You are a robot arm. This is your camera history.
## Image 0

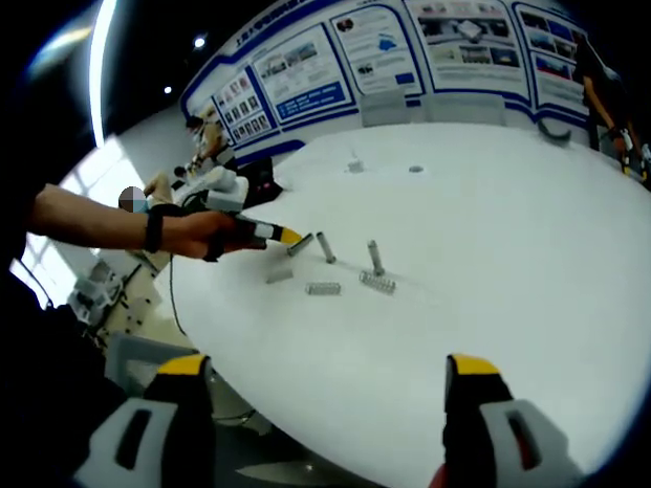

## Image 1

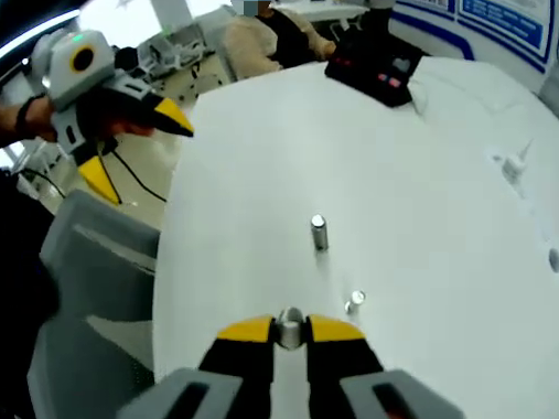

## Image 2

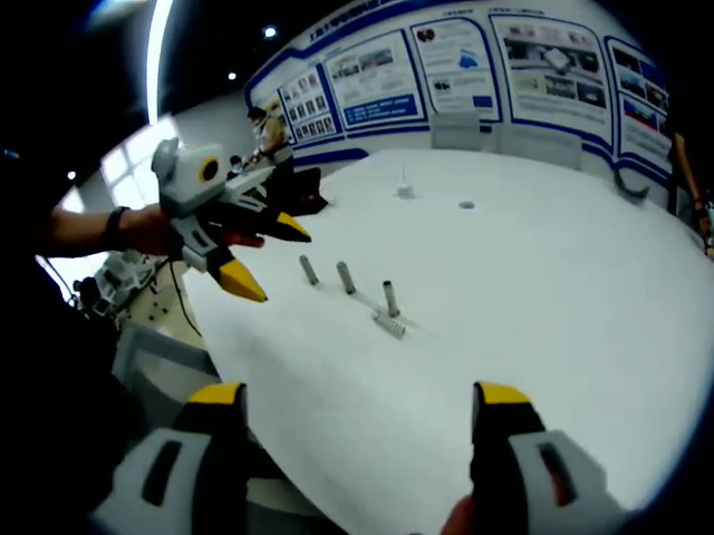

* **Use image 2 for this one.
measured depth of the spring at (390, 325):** 0.302 meters
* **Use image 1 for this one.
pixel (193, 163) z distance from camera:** 0.408 meters
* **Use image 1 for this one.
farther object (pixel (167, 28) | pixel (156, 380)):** Pixel (167, 28)
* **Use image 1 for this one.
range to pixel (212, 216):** 0.325 meters
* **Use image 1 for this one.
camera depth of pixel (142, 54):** 2.419 meters
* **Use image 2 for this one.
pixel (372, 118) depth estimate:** 2.223 meters
